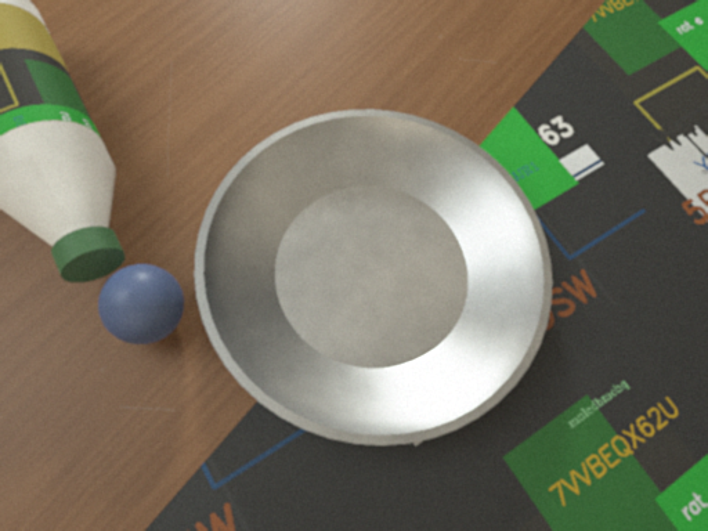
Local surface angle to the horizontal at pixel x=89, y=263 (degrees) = 90
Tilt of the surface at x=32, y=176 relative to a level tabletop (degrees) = 27
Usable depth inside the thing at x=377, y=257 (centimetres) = 2.1
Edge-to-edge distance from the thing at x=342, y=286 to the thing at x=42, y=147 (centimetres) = 3.4
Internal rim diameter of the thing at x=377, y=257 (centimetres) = 17.8
